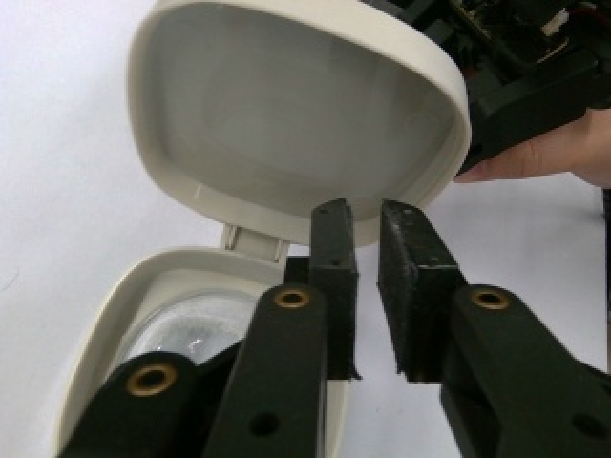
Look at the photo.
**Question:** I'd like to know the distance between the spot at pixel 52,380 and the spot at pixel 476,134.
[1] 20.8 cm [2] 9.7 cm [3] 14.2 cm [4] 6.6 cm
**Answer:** [1]

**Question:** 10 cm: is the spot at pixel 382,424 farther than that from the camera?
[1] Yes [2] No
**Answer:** [1]

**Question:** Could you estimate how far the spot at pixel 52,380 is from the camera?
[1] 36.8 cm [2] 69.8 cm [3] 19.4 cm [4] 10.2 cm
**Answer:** [3]

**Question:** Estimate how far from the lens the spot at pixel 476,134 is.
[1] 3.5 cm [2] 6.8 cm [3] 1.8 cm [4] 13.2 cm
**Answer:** [4]

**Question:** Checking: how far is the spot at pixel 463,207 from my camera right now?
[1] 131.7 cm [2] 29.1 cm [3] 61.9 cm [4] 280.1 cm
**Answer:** [2]

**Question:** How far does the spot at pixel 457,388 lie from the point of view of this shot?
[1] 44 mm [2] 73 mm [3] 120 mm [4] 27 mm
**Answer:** [2]

